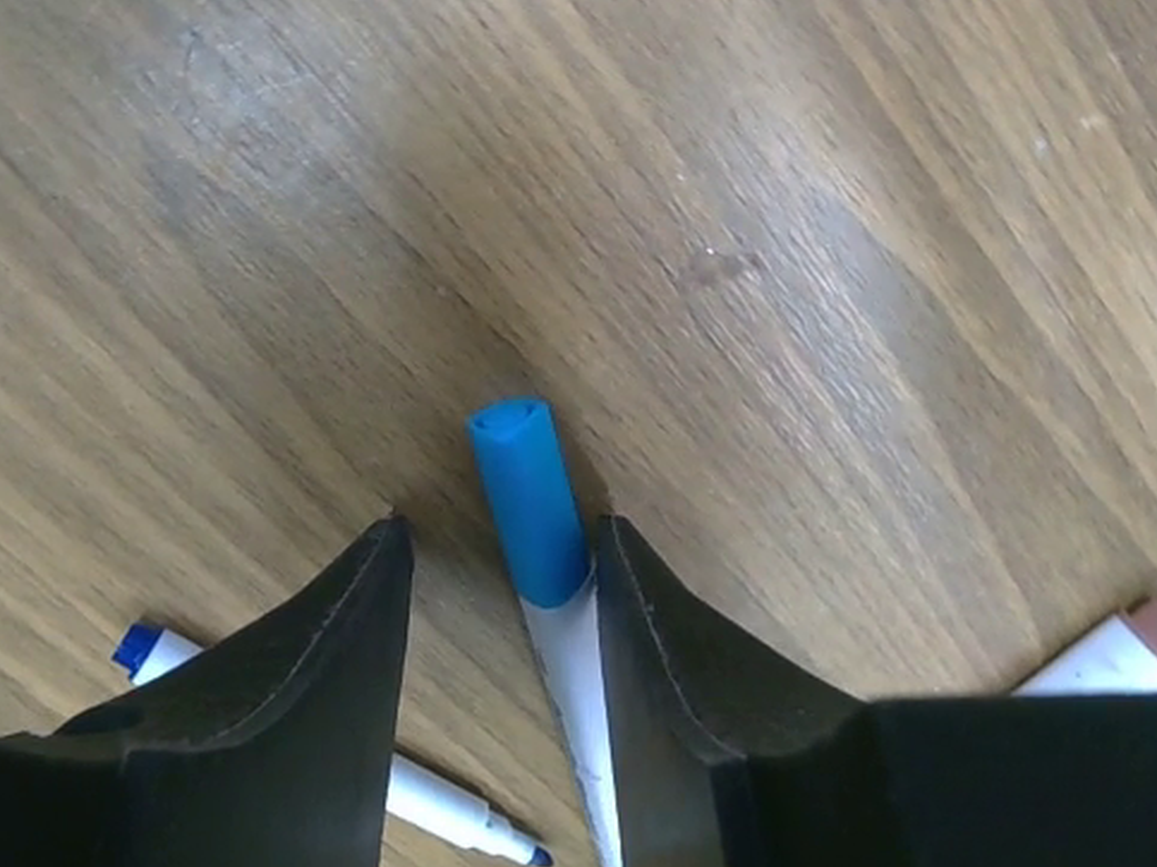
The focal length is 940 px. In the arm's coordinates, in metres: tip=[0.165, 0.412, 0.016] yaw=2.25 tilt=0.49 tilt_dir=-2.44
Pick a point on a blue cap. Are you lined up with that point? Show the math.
Blue cap: pixel (535, 494)
Going straight down, the gripper lands at: (499, 538)
Gap right in the image ~ 0.005 m
Gap up in the image ~ 0.011 m
Image right, in the arm's axes = (cos(yaw), sin(yaw)) = (cos(2.25), sin(2.25)) = (-0.628, 0.778)
Image up, in the arm's axes = (-sin(yaw), cos(yaw)) = (-0.778, -0.628)
Move = gap right * image right + gap up * image up = 0.005 * (-0.628, 0.778) + 0.011 * (-0.778, -0.628) = (-0.012, -0.003) m
Goal = tip + move = (0.165, 0.412) + (-0.012, -0.003) = (0.153, 0.409) m
Length of the move = sqrt((-0.012)**2 + (-0.003)**2) = 0.012 m
Lined up (within 0.02 m)? 0.012 < 0.02, so yes
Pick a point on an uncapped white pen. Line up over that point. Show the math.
Uncapped white pen: pixel (437, 805)
Going straight down, the gripper lands at: (499, 538)
Gap right in the image ~ -0.013 m
Gap up in the image ~ -0.053 m
Image right, in the arm's axes = (cos(yaw), sin(yaw)) = (cos(2.25), sin(2.25)) = (-0.628, 0.778)
Image up, in the arm's axes = (-sin(yaw), cos(yaw)) = (-0.778, -0.628)
Move = gap right * image right + gap up * image up = -0.013 * (-0.628, 0.778) + (-0.053) * (-0.778, -0.628) = (0.049, 0.023) m
Goal = tip + move = (0.165, 0.412) + (0.049, 0.023) = (0.214, 0.435) m
Length of the move = sqrt(0.049**2 + 0.023**2) = 0.054 m
Lined up already (within 0.02 m)? 0.054 >= 0.02, so no
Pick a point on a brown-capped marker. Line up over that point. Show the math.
Brown-capped marker: pixel (1107, 659)
Going straight down, the gripper lands at: (499, 538)
Gap right in the image ~ 0.099 m
Gap up in the image ~ -0.021 m
Image right, in the arm's axes = (cos(yaw), sin(yaw)) = (cos(2.25), sin(2.25)) = (-0.628, 0.778)
Image up, in the arm's axes = (-sin(yaw), cos(yaw)) = (-0.778, -0.628)
Move = gap right * image right + gap up * image up = 0.099 * (-0.628, 0.778) + (-0.021) * (-0.778, -0.628) = (-0.046, 0.090) m
Goal = tip + move = (0.165, 0.412) + (-0.046, 0.090) = (0.119, 0.502) m
Length of the move = sqrt((-0.046)**2 + 0.090**2) = 0.101 m
Lined up already (within 0.02 m)? 0.101 >= 0.02, so no
